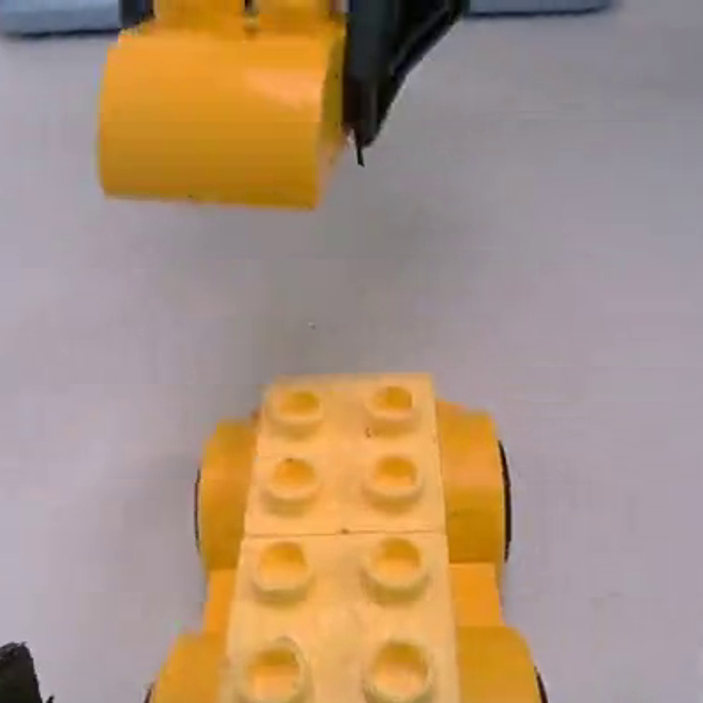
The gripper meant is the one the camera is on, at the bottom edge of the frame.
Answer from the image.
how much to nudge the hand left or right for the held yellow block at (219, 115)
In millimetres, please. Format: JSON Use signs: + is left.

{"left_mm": 22}

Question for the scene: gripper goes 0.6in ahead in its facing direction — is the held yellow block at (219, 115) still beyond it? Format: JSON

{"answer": true}

